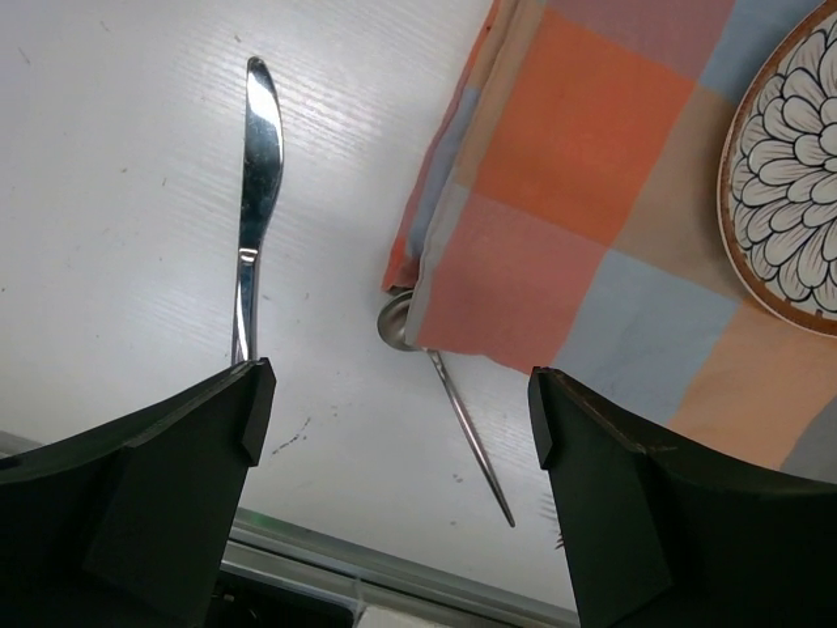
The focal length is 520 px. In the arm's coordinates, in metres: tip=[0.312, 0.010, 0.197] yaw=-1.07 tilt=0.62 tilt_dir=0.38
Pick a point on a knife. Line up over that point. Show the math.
Knife: at (258, 196)
Going straight down, the gripper lands at: (387, 269)
Gap right in the picture ~ -0.077 m
Gap up in the picture ~ 0.044 m
Picture right, in the arm's axes = (cos(yaw), sin(yaw)) = (cos(-1.07), sin(-1.07)) = (0.480, -0.877)
Picture up, in the arm's axes = (-sin(yaw), cos(yaw)) = (0.877, 0.480)
Move = gap right * picture right + gap up * picture up = -0.077 * (0.480, -0.877) + 0.044 * (0.877, 0.480) = (0.002, 0.089) m
Target = tip + move = (0.312, 0.010) + (0.002, 0.089) = (0.314, 0.099) m
Length of the move = sqrt(0.002**2 + 0.089**2) = 0.089 m
Lined up already (within 0.02 m)? 0.089 >= 0.02, so no
